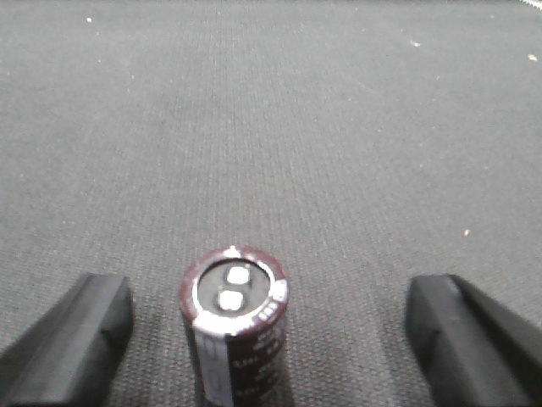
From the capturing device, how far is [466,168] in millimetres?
230

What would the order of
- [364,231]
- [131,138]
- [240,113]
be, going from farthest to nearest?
[240,113]
[131,138]
[364,231]

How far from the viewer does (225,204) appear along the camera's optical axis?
19.4 centimetres

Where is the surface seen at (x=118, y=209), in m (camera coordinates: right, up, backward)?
(-0.068, -0.009, -0.188)

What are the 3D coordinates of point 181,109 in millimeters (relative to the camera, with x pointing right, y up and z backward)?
(-55, 49, -258)

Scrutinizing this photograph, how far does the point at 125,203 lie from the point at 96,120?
77mm

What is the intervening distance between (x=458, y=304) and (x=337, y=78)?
0.241 meters

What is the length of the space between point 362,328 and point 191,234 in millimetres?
78

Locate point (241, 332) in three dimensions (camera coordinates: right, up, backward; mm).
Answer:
(-7, -34, -99)

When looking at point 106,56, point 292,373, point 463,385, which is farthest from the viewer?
point 106,56

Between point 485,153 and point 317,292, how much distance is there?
5.84 inches

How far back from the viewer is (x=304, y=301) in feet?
0.509

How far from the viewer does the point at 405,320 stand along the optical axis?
10.7 cm

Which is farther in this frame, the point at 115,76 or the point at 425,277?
the point at 115,76

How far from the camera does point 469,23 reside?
42.5 centimetres

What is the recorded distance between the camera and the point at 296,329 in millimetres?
146

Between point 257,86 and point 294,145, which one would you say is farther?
point 257,86

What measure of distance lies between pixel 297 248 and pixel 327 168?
0.200 ft

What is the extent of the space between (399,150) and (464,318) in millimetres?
164

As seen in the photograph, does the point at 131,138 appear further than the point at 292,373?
Yes

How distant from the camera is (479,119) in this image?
0.893 feet

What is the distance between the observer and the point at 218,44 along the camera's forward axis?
33.9cm

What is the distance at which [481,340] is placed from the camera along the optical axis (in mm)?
80
